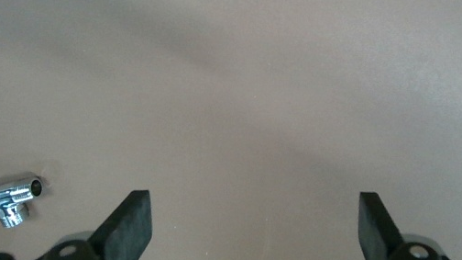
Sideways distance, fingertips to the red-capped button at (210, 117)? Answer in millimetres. Red-capped button not visible
